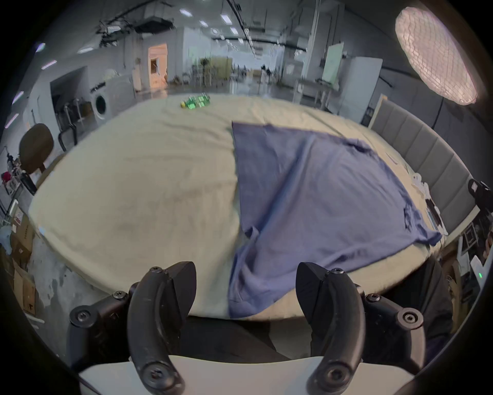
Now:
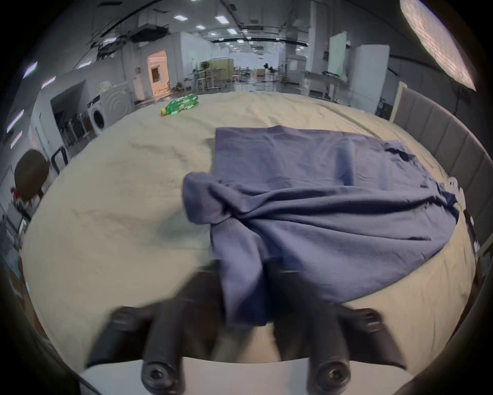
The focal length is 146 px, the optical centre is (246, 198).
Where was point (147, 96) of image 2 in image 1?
[144, 87]
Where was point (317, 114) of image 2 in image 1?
[299, 118]
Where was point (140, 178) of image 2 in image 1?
[189, 142]
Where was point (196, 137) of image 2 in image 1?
[220, 125]
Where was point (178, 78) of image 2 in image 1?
[176, 72]
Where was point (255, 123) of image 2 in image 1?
[255, 121]
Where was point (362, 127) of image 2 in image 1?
[333, 129]
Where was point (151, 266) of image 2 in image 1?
[210, 174]
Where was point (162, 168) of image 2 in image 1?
[204, 138]
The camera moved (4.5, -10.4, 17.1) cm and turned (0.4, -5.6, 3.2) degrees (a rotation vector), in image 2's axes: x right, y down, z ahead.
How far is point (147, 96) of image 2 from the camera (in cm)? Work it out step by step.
Same point in image 1: (144, 87)
Lens distortion: too large to triangulate
Depth by eye ≈ 461.4 cm
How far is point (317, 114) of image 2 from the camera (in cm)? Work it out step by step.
Same point in image 1: (299, 118)
Lens distortion: too large to triangulate
Depth by eye ≈ 40.4 cm
